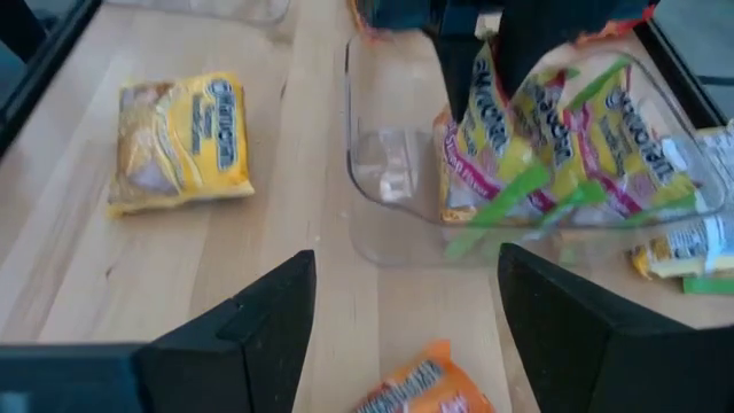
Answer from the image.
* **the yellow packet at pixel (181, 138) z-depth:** 30.1 cm.
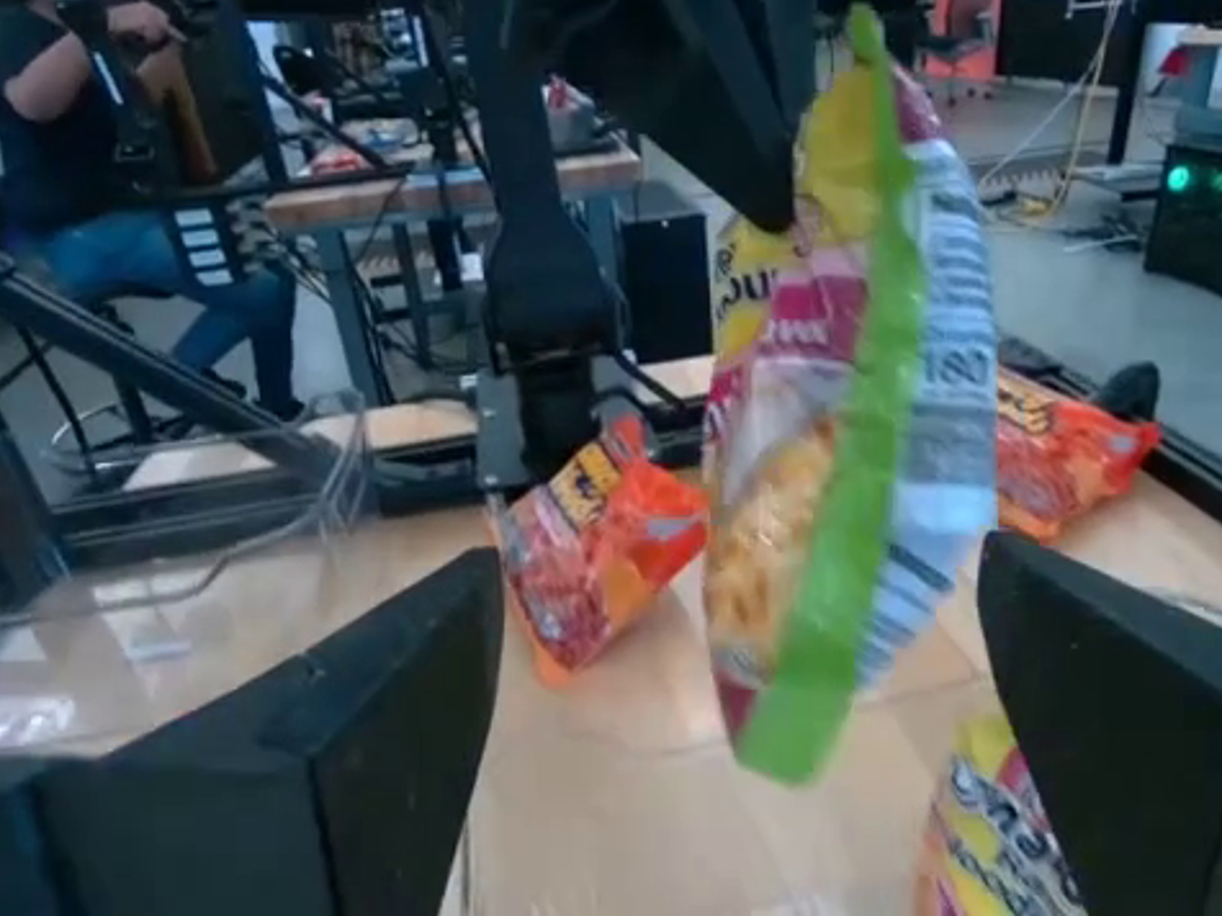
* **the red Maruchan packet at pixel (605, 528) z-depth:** 43.7 cm.
